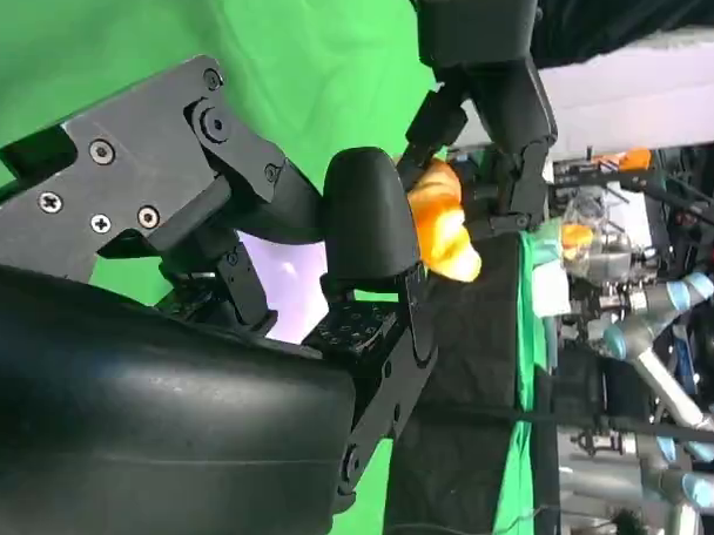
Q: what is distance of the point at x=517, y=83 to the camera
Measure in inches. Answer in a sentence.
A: The distance from the camera to the point at x=517, y=83 comes out to 9.9 inches.
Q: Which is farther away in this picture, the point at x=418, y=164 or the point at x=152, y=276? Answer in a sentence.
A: Looking at the point at x=418, y=164 and the point at x=152, y=276, the one further back is the point at x=418, y=164.
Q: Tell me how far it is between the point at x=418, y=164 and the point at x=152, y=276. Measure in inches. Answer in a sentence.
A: The straight-line distance between the point at x=418, y=164 and the point at x=152, y=276 is 6.5 inches.
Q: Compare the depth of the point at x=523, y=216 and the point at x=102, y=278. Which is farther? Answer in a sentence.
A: Between the point at x=523, y=216 and the point at x=102, y=278, the object deeper in the scene is the point at x=523, y=216.
